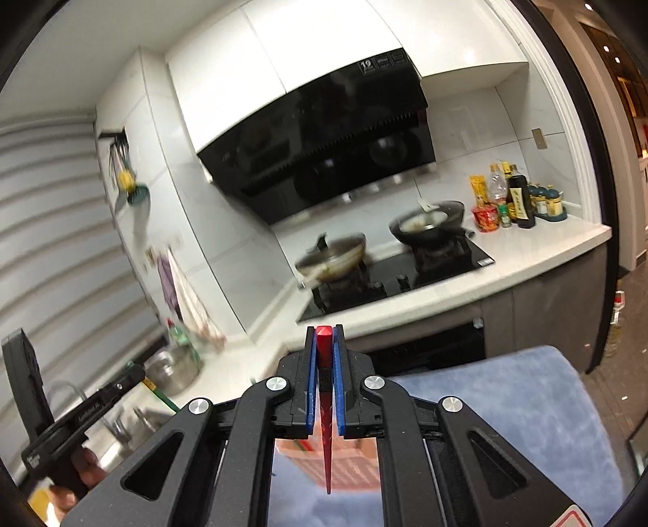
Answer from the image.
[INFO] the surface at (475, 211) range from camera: 963mm
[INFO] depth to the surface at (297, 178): 1074mm
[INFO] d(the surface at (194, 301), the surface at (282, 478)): 711mm
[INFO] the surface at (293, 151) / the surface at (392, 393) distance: 956mm
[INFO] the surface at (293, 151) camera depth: 873mm
